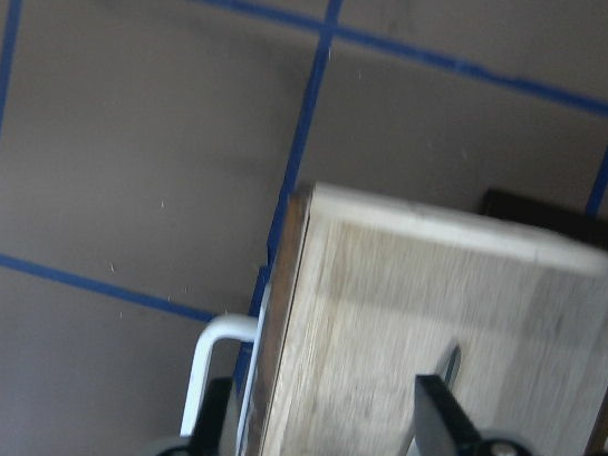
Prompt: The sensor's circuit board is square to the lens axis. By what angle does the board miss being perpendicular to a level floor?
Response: 80 deg

